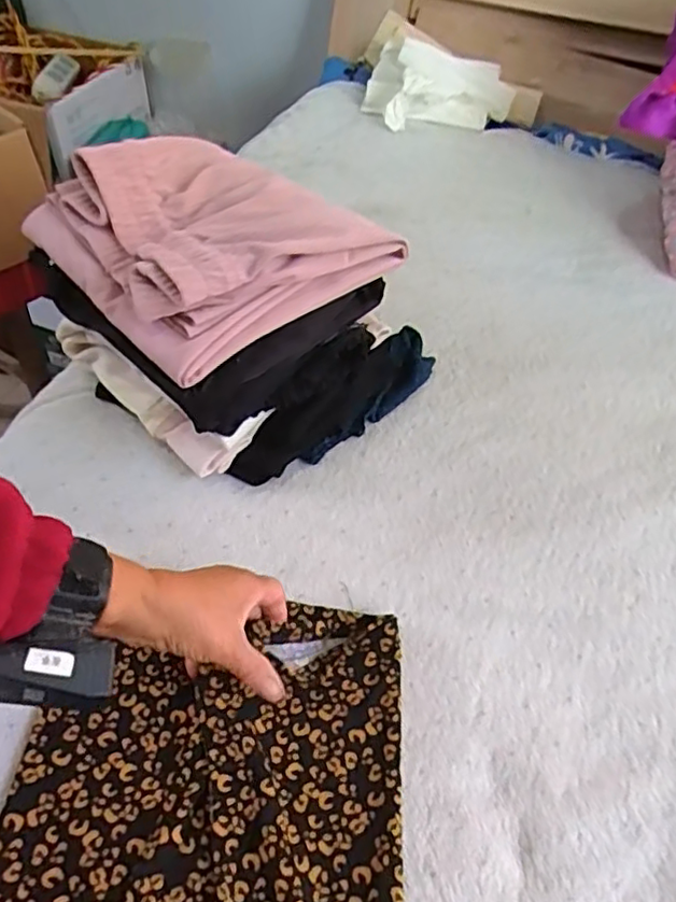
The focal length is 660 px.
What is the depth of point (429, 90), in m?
1.04
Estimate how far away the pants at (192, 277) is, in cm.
58.4
